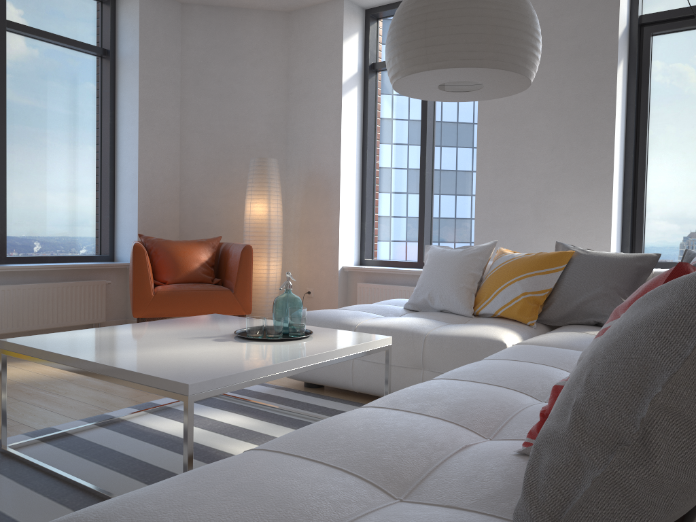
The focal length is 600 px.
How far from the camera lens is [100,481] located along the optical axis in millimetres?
2055

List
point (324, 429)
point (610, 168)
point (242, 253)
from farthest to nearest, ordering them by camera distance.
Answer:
point (242, 253)
point (610, 168)
point (324, 429)

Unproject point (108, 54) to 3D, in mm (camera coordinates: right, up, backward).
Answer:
(-2144, 1846, -5393)

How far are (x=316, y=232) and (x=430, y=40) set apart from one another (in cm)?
356

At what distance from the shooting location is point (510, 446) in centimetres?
127

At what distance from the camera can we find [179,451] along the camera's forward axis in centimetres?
235

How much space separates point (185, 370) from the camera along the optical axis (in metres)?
1.84

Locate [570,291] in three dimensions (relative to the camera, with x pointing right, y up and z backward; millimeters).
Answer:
(1160, -158, -3141)

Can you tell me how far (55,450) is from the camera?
91.8 inches

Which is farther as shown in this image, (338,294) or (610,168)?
(338,294)

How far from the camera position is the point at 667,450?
68 cm

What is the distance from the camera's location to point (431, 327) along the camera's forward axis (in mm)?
3019

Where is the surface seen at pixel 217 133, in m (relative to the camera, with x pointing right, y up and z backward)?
(-1.23, 1.20, -5.68)

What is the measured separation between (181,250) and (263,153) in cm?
145

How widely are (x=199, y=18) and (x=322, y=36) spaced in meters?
1.17

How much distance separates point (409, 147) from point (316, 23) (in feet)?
4.70

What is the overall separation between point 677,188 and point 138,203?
14.1 ft

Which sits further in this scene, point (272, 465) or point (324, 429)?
point (324, 429)

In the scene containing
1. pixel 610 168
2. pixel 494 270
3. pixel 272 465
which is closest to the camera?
pixel 272 465

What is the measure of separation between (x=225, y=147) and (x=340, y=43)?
143 centimetres

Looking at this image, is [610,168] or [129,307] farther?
[129,307]

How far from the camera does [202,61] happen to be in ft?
18.5

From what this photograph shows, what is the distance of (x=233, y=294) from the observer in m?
4.56
